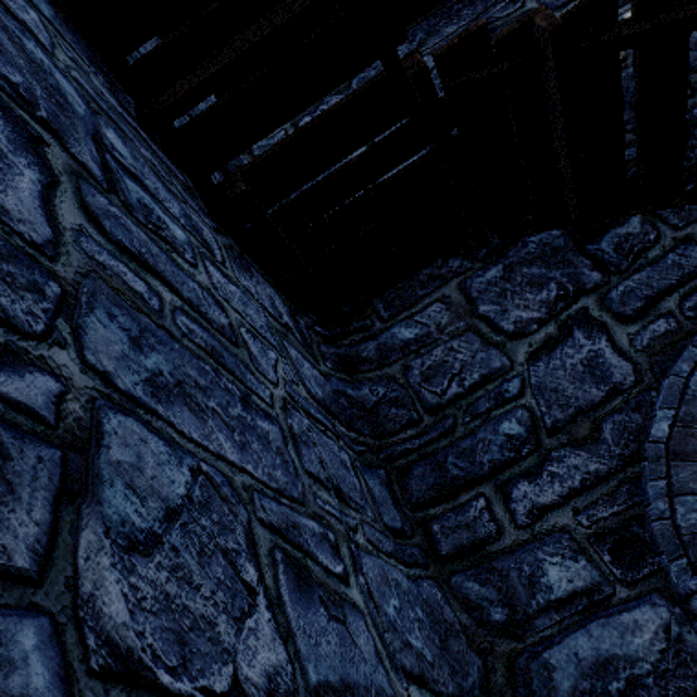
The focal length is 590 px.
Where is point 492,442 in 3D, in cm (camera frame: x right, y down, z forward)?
(102, 68, 402)

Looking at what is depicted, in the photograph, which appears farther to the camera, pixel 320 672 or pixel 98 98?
pixel 98 98

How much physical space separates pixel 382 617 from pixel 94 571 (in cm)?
167

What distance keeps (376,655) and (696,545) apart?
2039 millimetres

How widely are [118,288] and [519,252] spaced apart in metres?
3.47

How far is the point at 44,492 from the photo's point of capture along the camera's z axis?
4.10 ft

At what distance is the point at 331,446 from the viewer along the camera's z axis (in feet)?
11.4

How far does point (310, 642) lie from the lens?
1834 mm

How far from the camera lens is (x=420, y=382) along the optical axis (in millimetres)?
4553

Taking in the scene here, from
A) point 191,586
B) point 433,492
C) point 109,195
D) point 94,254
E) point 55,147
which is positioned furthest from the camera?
point 433,492

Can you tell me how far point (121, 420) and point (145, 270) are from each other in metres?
0.99

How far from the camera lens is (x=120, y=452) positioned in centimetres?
157

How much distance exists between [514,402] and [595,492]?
0.86 m

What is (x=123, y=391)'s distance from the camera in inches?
69.8

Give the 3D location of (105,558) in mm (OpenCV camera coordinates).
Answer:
(-524, 463, 1278)

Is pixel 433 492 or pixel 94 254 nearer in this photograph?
pixel 94 254

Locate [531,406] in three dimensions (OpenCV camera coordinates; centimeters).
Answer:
(130, 42, 403)

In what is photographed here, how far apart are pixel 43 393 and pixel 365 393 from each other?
10.8ft

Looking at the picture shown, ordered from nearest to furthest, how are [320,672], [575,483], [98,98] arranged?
1. [320,672]
2. [98,98]
3. [575,483]

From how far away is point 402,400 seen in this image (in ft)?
14.9

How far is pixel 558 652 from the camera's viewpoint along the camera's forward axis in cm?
314

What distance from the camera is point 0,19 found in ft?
8.95

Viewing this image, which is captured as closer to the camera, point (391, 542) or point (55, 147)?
point (55, 147)
